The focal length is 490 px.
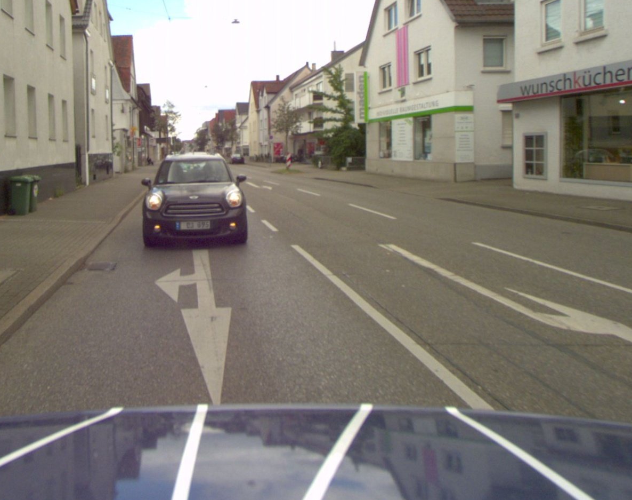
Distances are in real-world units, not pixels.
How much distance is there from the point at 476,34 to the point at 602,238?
1373cm

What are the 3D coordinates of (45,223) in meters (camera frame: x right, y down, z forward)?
(-6.18, -0.51, 10.10)

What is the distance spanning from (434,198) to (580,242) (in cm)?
725

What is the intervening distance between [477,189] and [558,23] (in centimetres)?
573

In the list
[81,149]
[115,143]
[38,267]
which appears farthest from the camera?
[115,143]

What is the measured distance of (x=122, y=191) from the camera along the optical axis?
18622 mm

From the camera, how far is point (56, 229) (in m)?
9.49

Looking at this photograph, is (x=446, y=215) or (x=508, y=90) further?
(x=508, y=90)

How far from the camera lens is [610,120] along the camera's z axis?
18.4m

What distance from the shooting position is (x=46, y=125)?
13224 mm

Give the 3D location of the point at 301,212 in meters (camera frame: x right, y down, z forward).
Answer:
(-0.46, -0.95, 12.34)

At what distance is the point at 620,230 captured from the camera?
10.9 m

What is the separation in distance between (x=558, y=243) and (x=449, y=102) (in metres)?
13.4

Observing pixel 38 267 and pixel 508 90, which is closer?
pixel 38 267

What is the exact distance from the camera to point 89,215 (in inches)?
457

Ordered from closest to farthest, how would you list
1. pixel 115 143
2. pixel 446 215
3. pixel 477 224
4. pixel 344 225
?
pixel 344 225 → pixel 477 224 → pixel 446 215 → pixel 115 143

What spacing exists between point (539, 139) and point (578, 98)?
202 cm

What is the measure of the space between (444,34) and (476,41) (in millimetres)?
1331

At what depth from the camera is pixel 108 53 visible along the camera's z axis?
2546 centimetres

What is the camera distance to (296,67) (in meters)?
63.9

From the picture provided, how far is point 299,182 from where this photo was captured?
924 inches

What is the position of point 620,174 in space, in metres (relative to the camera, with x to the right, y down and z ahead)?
(7.96, -2.24, 15.35)

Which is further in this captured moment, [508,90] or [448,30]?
[448,30]
